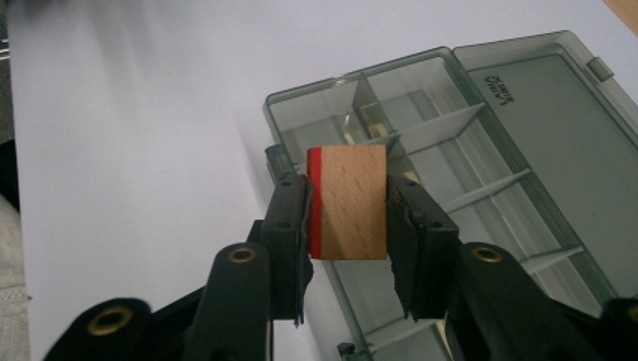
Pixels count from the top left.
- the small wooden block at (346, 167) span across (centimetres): 1.9
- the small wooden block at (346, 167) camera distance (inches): 3.4
